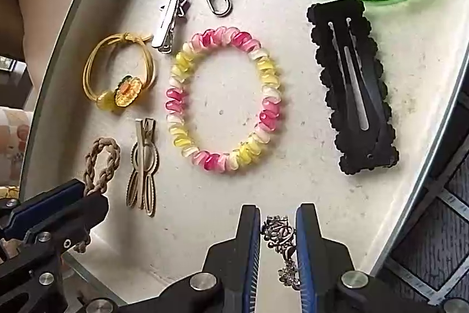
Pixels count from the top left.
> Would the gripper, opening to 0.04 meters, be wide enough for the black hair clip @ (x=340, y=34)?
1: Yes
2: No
1
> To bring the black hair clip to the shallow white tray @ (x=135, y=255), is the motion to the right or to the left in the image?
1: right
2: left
2
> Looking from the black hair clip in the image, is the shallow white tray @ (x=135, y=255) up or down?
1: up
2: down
2
